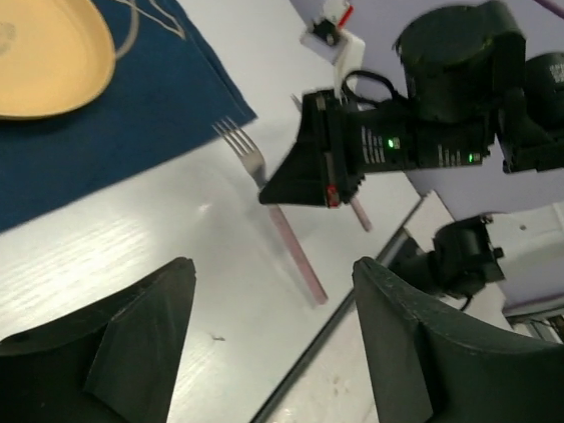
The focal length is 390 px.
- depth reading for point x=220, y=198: 41 cm
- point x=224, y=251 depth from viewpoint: 39 cm
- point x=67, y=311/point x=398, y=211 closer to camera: Point x=67, y=311
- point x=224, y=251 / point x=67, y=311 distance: 15 cm
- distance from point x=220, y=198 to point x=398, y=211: 36 cm
